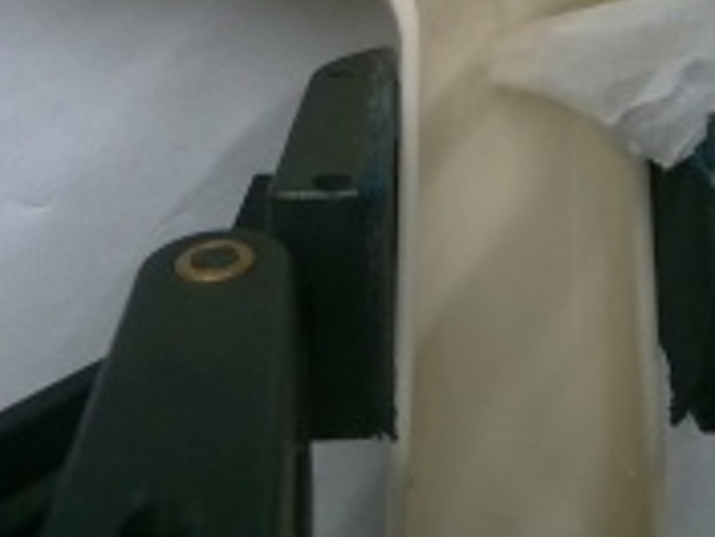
1. From the camera, how far is pixel (712, 355)?
2.8 inches
2. Seen from the camera, which is farther off, pixel (188, 290) or pixel (119, 250)?
pixel (119, 250)
3. Pixel (290, 172) — depth?
2.9 inches
4. In this picture, how far from the camera is pixel (160, 408)?
2.2 inches
5. How much distance separates the camera from pixel (704, 502)?
4.1 inches
